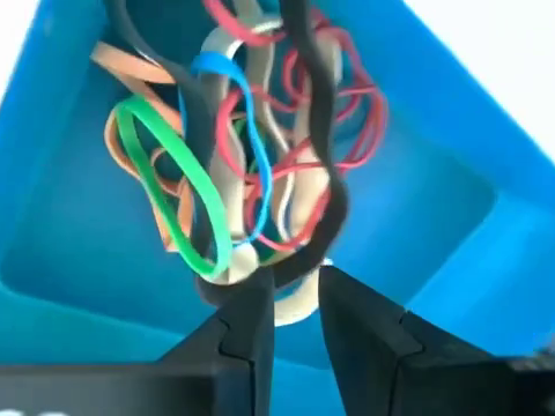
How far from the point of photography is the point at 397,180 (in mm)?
205

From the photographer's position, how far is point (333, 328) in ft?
0.296

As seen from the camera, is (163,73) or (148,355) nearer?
(163,73)

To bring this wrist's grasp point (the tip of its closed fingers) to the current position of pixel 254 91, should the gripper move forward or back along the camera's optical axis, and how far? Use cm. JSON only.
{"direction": "forward", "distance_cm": 2.9}

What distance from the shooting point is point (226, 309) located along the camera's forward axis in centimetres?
7.7

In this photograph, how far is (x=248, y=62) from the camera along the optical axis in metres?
0.140

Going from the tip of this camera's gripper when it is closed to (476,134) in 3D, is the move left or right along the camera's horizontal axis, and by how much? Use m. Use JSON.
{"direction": "right", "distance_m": 0.081}

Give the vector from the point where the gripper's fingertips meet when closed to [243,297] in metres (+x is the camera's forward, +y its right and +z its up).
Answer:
(-0.027, -0.012, 0.000)

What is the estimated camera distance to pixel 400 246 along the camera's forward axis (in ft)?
0.756

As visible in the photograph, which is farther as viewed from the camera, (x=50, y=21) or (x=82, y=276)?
(x=82, y=276)

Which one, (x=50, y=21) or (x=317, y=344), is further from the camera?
(x=317, y=344)

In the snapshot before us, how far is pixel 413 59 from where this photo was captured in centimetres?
12.3

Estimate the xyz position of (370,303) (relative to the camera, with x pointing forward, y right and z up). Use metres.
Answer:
(0.079, 0.019, -0.020)

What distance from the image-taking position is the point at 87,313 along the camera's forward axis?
184mm

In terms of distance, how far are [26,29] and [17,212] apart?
7.1 centimetres

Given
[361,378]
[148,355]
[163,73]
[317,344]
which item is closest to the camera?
[361,378]

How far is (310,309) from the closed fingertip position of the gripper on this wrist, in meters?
0.093

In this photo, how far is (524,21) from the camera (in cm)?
18.3

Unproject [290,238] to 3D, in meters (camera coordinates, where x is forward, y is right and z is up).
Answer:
(0.167, 0.006, -0.014)

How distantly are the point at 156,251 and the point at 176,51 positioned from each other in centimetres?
9.2

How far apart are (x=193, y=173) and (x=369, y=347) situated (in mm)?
74

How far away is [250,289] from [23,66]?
6.8 cm

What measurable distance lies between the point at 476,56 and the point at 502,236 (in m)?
0.109

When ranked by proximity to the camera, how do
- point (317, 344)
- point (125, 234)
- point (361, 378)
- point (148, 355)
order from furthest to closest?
point (317, 344), point (148, 355), point (125, 234), point (361, 378)

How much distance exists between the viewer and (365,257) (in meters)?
0.226

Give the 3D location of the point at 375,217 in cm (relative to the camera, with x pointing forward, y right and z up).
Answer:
(21.3, 5.5, -0.6)

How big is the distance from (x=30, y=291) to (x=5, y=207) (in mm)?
57
